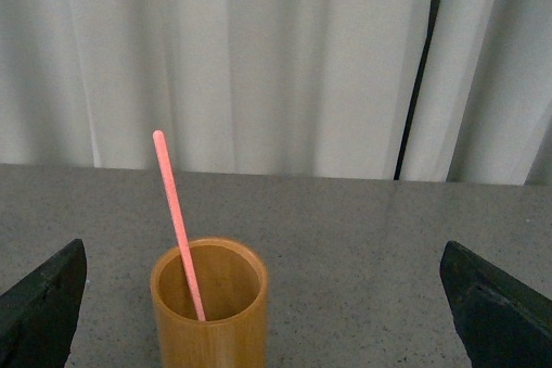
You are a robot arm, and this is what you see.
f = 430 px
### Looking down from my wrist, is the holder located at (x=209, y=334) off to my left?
yes

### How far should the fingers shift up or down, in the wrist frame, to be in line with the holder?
down 15.3 cm

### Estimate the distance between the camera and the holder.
25.9 cm

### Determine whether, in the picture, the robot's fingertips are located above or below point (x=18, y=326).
above

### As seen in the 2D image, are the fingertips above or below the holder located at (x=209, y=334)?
above

